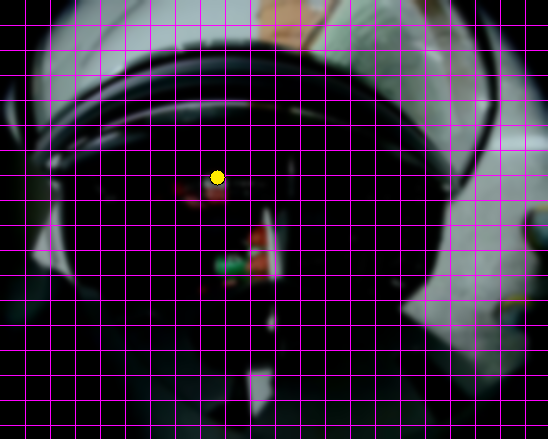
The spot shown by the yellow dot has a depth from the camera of 0.159m.
